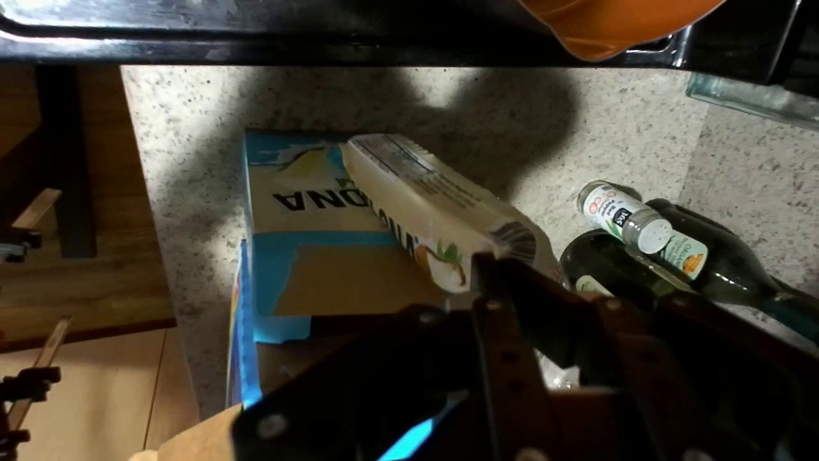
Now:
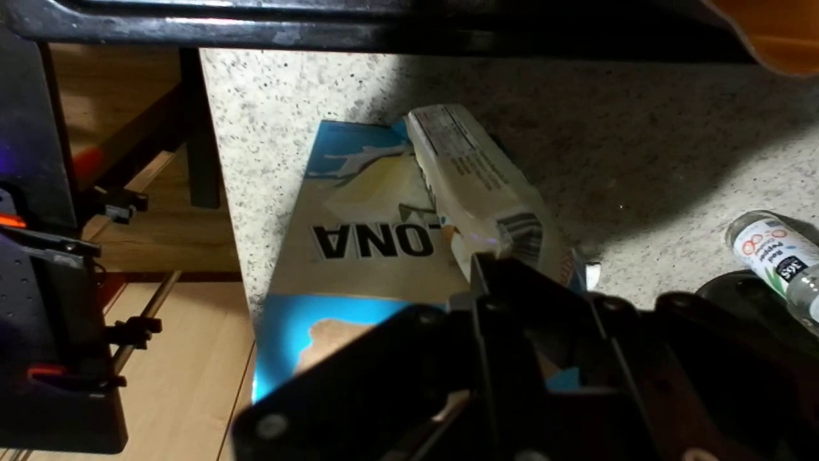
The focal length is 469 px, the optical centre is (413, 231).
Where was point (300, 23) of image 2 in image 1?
[229, 42]
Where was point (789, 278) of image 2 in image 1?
[622, 224]
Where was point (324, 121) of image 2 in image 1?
[248, 130]
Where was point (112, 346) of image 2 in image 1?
[7, 402]
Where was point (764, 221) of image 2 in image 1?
[600, 187]
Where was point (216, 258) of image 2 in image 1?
[95, 313]
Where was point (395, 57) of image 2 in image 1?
[306, 72]
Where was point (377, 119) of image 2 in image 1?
[293, 125]
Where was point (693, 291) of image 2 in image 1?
[561, 251]
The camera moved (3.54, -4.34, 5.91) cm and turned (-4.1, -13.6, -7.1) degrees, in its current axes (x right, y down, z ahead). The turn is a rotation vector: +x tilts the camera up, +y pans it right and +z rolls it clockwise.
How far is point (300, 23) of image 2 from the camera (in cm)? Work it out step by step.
In image 1: (229, 42)
Lens distortion: small
Corrected for the turn = (229, 42) rotated by (4.1, 13.6, 7.1) degrees = (370, -1)
Shift in x = 370 − 300 = 70 px
Pixels from centre = 370 − 413 = -43 px
Depth = (focal length × move right − pixels from centre × move ahead) ÷ shift = (469 × 3.54 − (-43) × 5.91) ÷ 70 = (1660.26 − (-254.13)) ÷ 70 = 1914.39 ÷ 70 = 27.3 cm
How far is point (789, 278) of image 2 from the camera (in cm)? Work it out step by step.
In image 1: (622, 224)
Lens distortion: small
Corrected for the turn = (622, 224) rotated by (4.1, 13.6, 7.1) degrees = (776, 224)
Shift in y = 224 − 278 = -54 px
Pixels from centre = 224 − 231 = -7 px
Depth = (focal length × move down − pixels from centre × move ahead) ÷ shift = (469 × (-4.34) − (-7) × 5.91) ÷ (-54) = (-2035.46 − (-41.37)) ÷ (-54) = -1994.09 ÷ (-54) = 36.9 cm
